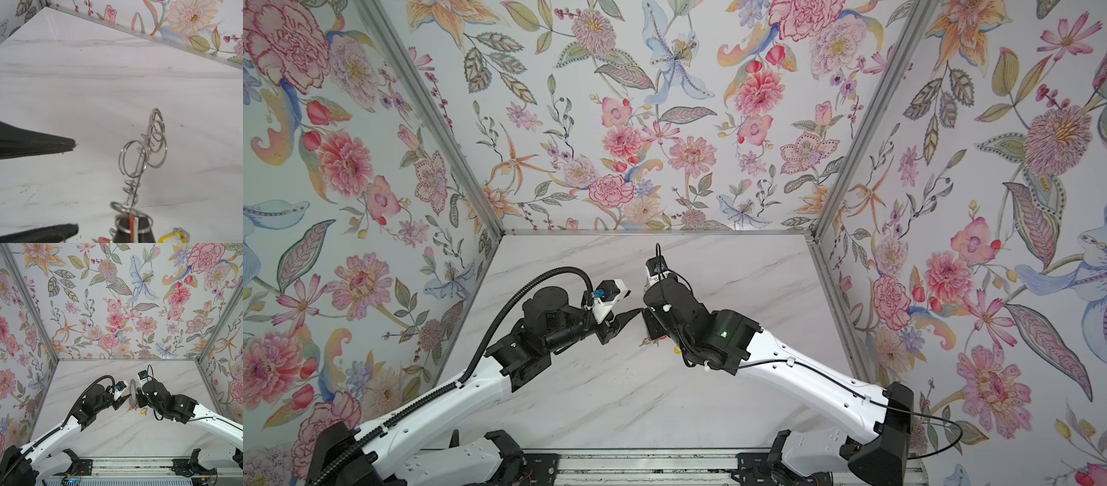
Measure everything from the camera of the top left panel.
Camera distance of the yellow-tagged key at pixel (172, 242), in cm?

approx. 33.0 cm

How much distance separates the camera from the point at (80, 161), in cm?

approx. 41.3 cm

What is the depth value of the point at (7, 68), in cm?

approx. 55.9 cm

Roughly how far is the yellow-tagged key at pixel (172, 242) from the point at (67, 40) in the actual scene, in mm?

approx. 576 mm

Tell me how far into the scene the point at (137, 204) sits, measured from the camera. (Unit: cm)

approx. 36.5 cm

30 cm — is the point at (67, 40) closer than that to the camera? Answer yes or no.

no

